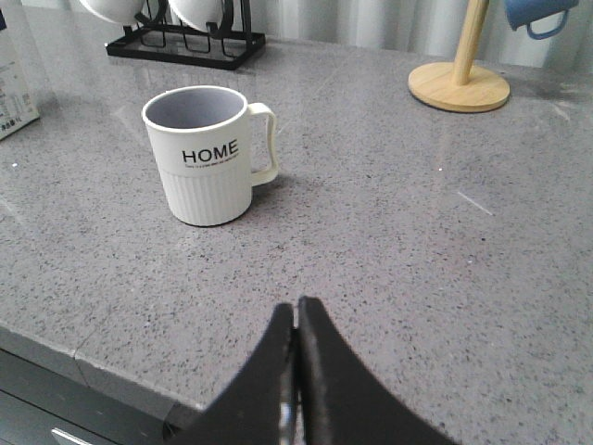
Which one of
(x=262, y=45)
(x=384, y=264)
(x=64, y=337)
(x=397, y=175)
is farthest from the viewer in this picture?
(x=262, y=45)

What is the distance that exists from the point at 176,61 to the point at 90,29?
0.246 meters

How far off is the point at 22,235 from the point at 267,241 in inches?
8.20

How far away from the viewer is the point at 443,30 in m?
0.688

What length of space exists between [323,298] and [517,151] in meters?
0.295

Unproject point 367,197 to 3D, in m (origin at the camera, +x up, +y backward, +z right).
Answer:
(0.014, -0.428, 0.069)

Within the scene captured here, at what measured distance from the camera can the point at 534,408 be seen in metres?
0.267

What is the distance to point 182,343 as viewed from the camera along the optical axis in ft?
0.999

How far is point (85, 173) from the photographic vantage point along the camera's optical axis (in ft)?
1.519

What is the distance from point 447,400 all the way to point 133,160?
0.371m

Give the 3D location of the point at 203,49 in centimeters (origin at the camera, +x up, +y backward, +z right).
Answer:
(25.7, -72.8, -14.3)

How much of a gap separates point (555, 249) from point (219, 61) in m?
0.504

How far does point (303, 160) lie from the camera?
1.572ft

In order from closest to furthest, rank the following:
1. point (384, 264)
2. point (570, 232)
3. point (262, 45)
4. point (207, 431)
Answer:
1. point (207, 431)
2. point (384, 264)
3. point (570, 232)
4. point (262, 45)

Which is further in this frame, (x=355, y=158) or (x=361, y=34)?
(x=361, y=34)

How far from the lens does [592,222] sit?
0.397m

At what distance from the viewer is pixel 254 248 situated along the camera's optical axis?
374 mm

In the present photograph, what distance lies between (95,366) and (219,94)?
231 millimetres

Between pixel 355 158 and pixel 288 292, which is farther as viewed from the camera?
pixel 355 158

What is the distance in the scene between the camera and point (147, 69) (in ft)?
2.217

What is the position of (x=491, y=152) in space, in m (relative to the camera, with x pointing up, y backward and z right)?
(0.063, -0.487, 0.210)

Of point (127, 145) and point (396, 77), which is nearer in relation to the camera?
point (127, 145)

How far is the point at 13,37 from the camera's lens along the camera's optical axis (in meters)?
0.792
